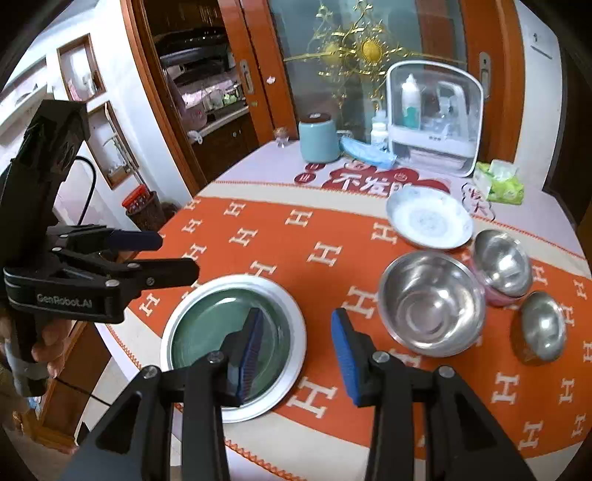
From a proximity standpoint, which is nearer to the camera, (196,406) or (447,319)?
(196,406)

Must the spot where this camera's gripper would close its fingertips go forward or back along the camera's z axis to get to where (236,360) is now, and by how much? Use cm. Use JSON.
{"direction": "back", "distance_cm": 5.4}

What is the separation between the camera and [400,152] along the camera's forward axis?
52.8cm

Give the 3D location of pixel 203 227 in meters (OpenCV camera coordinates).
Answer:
(-0.222, -0.064, 0.504)

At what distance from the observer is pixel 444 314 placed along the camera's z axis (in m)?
0.262

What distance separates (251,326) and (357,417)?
0.691 ft

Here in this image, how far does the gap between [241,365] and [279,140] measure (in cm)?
82.2

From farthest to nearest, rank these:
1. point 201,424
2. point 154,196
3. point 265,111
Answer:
point 154,196 > point 265,111 > point 201,424

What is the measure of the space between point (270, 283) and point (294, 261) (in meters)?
0.067

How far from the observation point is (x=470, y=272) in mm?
244

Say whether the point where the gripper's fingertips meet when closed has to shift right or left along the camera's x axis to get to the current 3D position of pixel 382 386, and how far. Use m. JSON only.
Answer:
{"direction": "right", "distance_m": 0.028}

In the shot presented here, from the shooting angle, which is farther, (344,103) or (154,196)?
(154,196)

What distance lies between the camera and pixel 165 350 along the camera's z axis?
0.282 metres

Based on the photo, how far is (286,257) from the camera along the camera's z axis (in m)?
0.393

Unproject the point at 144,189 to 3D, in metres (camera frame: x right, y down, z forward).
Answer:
(-0.992, -0.421, 1.185)

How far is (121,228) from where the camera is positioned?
4.262 feet

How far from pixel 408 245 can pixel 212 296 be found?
1.122 ft

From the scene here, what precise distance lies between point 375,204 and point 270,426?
0.439 m

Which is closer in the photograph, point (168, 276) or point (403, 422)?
point (403, 422)

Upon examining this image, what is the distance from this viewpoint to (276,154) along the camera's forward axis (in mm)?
721

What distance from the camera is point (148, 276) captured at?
108 millimetres

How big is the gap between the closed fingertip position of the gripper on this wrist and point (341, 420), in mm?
182

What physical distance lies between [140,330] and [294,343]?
0.993 ft

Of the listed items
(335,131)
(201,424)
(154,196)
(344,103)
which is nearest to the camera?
(201,424)

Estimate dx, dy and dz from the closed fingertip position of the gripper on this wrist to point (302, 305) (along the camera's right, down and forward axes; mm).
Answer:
(7, 38, 196)

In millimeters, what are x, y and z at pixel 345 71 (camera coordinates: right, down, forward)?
(157, -592, 541)

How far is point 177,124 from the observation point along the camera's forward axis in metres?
1.034
